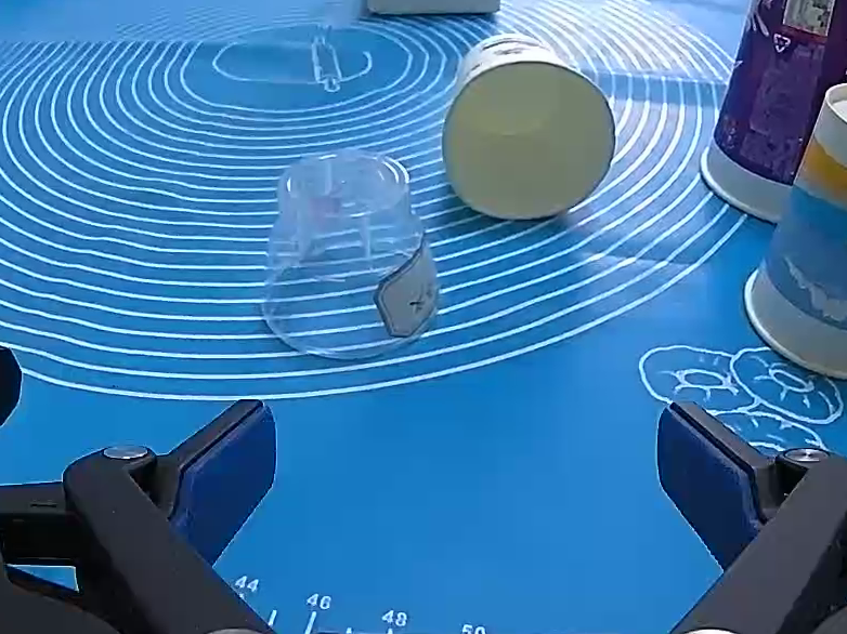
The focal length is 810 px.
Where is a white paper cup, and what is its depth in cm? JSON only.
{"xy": [525, 127], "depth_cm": 30.8}
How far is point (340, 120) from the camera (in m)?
0.395
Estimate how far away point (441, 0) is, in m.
0.522
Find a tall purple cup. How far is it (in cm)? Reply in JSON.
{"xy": [820, 4], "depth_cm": 29.0}
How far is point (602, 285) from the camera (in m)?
0.294
